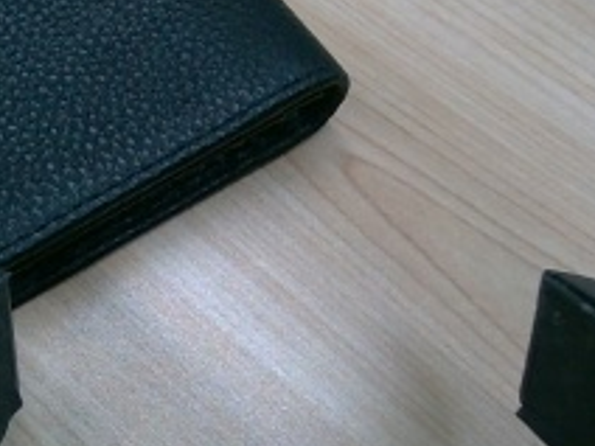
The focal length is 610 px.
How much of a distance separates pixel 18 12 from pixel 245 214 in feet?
0.196

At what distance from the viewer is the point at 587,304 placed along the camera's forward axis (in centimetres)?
8.2

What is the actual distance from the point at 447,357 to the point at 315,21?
0.272ft

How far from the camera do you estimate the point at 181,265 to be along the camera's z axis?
0.383 feet

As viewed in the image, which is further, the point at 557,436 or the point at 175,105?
the point at 175,105

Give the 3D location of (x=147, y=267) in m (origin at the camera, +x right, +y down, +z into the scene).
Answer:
(-0.029, 0.009, 0.115)

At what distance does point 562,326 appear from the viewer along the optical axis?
0.281 feet

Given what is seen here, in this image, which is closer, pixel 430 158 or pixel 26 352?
pixel 26 352

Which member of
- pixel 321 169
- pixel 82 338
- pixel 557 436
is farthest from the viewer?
pixel 321 169

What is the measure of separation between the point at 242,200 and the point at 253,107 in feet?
0.067

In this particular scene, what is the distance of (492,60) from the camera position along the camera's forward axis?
0.507 feet

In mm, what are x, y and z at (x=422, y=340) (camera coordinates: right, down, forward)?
(24, 23, 121)

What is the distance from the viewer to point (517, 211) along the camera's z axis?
13.8 centimetres

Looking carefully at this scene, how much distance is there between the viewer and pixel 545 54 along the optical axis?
0.521 ft

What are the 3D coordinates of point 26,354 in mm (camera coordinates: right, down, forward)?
(-49, 24, 103)

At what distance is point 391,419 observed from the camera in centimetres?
11.3

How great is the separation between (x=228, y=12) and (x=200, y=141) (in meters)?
0.030

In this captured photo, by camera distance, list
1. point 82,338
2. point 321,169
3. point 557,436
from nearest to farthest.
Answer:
point 557,436 → point 82,338 → point 321,169

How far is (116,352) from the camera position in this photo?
0.107 m

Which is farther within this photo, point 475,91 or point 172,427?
point 475,91

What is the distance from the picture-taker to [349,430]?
0.110m

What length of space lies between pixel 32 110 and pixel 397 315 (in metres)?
0.079

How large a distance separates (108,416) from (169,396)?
1.1 cm
